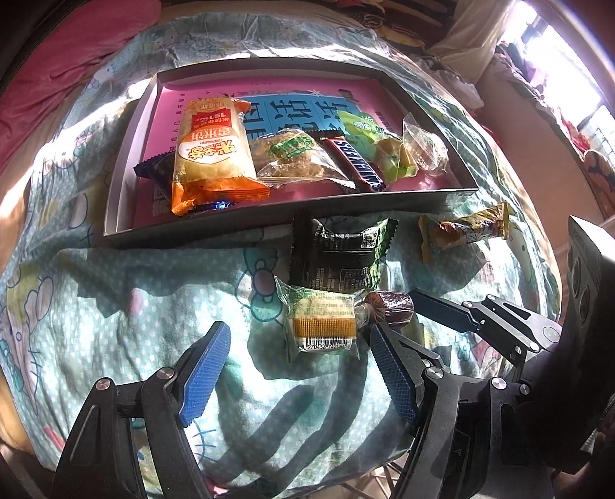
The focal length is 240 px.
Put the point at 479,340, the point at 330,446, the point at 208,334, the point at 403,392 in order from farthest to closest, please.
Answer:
1. the point at 479,340
2. the point at 330,446
3. the point at 208,334
4. the point at 403,392

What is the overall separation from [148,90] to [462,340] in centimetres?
38.7

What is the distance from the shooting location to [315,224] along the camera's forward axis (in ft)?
0.445

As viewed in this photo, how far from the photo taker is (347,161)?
0.535 ft

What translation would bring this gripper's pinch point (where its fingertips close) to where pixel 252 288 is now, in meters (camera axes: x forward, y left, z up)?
(0.011, 0.030, 0.019)

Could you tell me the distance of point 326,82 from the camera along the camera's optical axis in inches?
9.56

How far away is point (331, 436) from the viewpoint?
0.401 feet

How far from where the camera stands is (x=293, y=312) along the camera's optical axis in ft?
0.412

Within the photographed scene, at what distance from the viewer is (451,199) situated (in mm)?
178

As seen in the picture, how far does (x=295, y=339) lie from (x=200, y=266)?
6.9cm

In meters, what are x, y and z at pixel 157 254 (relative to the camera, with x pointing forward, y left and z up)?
(0.122, 0.086, 0.005)

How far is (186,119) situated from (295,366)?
0.170m

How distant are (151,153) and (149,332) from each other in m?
0.149

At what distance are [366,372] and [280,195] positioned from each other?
12.9 cm

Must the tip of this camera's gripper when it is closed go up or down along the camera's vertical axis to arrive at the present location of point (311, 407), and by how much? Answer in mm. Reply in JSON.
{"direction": "down", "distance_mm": 52}

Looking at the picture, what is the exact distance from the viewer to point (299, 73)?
0.234 meters

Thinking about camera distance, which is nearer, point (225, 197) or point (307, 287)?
point (225, 197)

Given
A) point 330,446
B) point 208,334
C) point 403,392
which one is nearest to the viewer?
point 403,392

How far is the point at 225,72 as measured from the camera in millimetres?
207

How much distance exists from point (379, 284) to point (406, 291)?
0.025 metres

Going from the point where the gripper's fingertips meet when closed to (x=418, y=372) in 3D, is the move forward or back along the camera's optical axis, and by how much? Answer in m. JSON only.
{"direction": "back", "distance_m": 0.056}

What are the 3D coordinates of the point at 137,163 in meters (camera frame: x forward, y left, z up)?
(0.149, 0.137, 0.083)

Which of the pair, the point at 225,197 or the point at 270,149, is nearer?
the point at 225,197

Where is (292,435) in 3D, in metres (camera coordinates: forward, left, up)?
(0.116, 0.006, -0.103)

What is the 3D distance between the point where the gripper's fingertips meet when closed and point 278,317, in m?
0.018

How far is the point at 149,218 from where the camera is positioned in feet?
0.460

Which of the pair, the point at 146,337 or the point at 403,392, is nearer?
the point at 403,392
